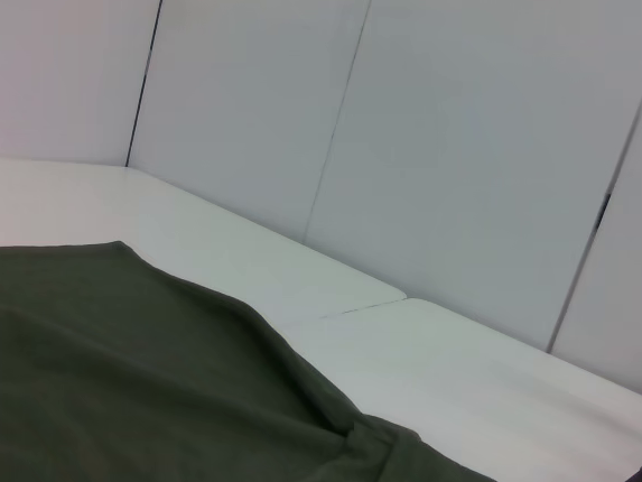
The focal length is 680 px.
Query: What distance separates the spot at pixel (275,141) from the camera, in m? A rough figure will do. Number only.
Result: 1.07
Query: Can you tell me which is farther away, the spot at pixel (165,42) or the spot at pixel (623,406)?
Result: spot at pixel (165,42)
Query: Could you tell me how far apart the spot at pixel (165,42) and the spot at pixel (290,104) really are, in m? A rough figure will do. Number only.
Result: 0.28
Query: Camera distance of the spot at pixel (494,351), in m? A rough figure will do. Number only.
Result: 0.79
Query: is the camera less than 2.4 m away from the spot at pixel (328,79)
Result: yes
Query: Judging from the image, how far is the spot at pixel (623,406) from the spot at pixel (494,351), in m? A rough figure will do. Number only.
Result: 0.14
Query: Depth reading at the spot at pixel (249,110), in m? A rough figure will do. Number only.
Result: 1.10
